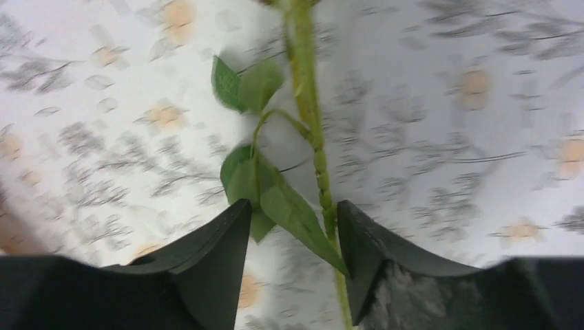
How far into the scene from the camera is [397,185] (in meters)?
0.147

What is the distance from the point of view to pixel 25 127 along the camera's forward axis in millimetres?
154

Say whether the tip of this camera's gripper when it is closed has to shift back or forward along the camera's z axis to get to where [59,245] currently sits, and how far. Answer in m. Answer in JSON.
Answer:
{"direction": "forward", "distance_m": 0.022}

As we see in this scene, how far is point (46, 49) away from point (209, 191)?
0.341 ft

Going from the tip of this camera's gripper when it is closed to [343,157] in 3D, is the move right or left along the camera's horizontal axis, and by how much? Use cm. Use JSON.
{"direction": "right", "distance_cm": 2.5}

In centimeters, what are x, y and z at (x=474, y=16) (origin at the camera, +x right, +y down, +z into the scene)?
(7.7, -6.5, 12.6)

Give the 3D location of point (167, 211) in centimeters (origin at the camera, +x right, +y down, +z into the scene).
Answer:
(-6.9, 2.3, 16.0)

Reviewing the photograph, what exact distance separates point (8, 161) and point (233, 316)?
154mm

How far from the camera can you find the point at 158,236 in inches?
6.48

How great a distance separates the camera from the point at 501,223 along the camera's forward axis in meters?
0.148

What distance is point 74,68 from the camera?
0.144 meters

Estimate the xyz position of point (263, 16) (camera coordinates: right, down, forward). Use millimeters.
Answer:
(-14, -68, 132)

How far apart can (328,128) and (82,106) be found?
0.408ft

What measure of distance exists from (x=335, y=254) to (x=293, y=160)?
0.160ft

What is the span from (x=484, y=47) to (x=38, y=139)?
22.2 cm

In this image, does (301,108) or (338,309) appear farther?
(338,309)

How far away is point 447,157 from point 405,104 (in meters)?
0.033

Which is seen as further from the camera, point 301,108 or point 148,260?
point 301,108

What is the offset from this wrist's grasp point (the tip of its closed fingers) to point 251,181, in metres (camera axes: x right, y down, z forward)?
(-0.021, -0.012, -0.004)

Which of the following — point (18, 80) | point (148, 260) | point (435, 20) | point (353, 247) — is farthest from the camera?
point (18, 80)

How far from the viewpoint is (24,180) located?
16.2cm

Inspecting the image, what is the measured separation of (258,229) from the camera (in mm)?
157

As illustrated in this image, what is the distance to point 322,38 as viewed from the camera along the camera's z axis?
133 millimetres

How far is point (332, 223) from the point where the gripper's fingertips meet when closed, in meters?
0.023

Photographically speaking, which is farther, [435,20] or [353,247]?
[435,20]

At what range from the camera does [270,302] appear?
17.0cm

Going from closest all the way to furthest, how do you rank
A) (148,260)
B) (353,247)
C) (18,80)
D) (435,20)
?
(148,260) → (353,247) → (435,20) → (18,80)
